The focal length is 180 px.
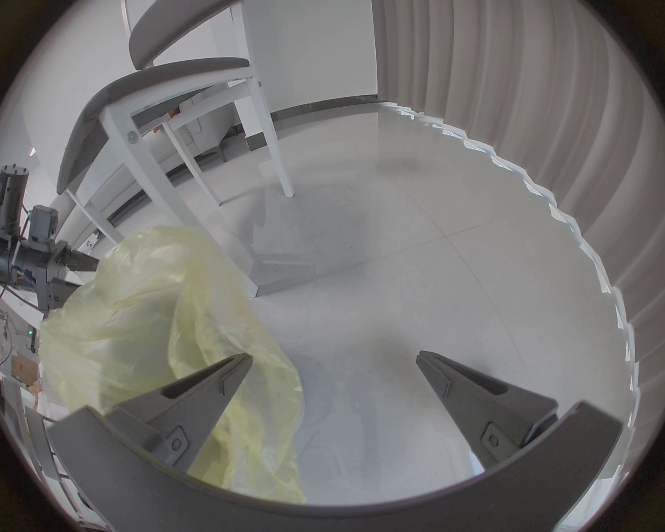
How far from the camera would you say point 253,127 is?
878 mm

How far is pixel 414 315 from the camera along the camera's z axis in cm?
33.5

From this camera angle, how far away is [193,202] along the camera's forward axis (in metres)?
0.74

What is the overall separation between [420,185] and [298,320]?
581 millimetres

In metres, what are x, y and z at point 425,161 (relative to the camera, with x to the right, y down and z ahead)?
(0.399, -0.448, 0.656)

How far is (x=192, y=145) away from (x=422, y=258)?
4.429 ft

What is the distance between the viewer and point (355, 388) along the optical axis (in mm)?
278

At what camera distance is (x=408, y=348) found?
0.30 metres

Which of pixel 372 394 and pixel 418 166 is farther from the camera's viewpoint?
pixel 418 166

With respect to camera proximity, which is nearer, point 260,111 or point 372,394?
point 372,394

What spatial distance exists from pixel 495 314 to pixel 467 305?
7.5cm

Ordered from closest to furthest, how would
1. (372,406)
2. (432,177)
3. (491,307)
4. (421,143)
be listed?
(372,406), (491,307), (432,177), (421,143)

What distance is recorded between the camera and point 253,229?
53.6cm

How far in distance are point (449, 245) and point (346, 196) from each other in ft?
1.12

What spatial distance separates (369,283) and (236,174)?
881 mm

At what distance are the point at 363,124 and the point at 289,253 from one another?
3.730 feet

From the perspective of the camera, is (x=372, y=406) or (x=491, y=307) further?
(x=491, y=307)

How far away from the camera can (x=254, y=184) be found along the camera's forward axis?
0.70 m

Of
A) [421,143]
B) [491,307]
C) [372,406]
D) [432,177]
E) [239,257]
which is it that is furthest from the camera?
[421,143]

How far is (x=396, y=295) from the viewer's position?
0.36m

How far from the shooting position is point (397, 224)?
0.47 metres

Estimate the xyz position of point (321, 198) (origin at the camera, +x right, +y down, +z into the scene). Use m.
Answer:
(-0.037, -0.225, 0.575)

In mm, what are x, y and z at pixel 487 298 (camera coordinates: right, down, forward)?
(348, 73, 323)
